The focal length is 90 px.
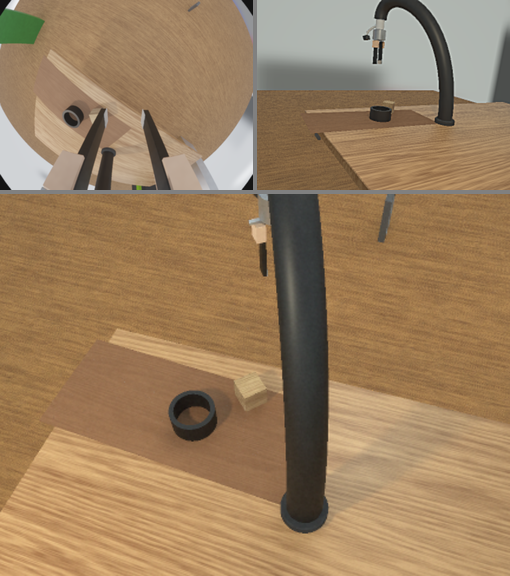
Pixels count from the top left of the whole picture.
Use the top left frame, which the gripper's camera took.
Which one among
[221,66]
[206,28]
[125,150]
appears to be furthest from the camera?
[221,66]

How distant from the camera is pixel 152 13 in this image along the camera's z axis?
819mm

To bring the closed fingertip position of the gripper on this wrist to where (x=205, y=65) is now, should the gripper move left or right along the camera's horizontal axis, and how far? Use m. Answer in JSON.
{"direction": "right", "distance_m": 1.240}

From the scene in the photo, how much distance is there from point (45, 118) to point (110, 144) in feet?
1.469

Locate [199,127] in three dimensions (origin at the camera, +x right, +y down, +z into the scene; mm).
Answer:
(1515, 674, 1408)

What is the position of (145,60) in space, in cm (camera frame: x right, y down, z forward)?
(22.9, -41.2, 103.6)

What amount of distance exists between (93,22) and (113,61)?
2.035ft

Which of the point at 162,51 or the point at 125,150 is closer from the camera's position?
the point at 125,150

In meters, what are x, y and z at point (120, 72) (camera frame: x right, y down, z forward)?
(-0.069, -0.272, 1.085)

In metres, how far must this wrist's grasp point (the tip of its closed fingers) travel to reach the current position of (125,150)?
0.443

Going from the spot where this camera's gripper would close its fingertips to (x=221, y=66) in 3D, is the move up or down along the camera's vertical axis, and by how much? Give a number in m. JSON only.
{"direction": "up", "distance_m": 0.549}

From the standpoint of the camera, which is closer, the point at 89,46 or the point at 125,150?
the point at 125,150

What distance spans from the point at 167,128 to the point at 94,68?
1.431 metres

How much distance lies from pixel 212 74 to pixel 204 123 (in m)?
0.993

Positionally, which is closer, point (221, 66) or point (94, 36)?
point (94, 36)

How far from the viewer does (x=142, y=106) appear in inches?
48.46

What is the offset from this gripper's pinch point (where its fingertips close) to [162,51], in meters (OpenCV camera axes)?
(0.443, -0.563, 0.857)

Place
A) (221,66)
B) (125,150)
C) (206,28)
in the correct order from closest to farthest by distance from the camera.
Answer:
(125,150)
(206,28)
(221,66)

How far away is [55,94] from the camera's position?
0.362 metres

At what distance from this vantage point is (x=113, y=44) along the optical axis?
975 mm

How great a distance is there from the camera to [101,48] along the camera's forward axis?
0.988 metres

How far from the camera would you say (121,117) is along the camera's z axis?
39.7 cm

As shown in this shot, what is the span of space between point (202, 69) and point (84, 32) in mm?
1744

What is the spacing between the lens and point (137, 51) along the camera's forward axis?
1.003 metres

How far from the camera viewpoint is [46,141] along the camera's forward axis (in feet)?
1.640

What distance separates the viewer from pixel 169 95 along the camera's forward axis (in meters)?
1.181

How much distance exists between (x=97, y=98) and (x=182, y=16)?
4.952 ft
